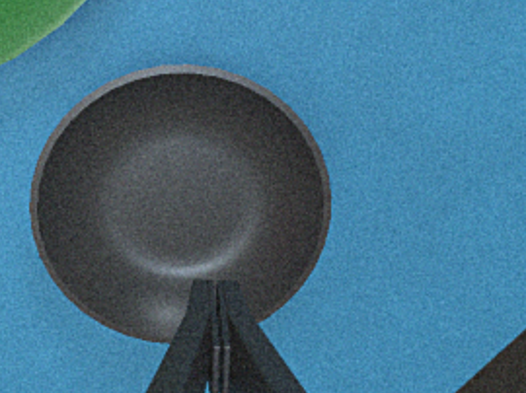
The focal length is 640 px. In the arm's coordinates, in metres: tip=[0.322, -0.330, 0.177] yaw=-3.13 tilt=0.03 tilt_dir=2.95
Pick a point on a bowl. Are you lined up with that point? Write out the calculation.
Bowl: pixel (178, 197)
Going straight down, the gripper lands at: (196, 190)
Gap right in the picture ~ -0.007 m
Gap up in the picture ~ -0.003 m
Picture right, in the arm's axes = (cos(yaw), sin(yaw)) = (cos(-3.13), sin(-3.13)) = (-1.000, -0.012)
Picture up, in the arm's axes = (-sin(yaw), cos(yaw)) = (0.012, -1.000)
Move = gap right * picture right + gap up * picture up = -0.007 * (-1.000, -0.012) + (-0.003) * (0.012, -1.000) = (0.007, 0.003) m
Target = tip + move = (0.322, -0.330) + (0.007, 0.003) = (0.329, -0.327) m
Distance to move = sqrt(0.007**2 + 0.003**2) = 0.008 m
Lined up (within 0.02 m)? 0.008 < 0.02, so yes
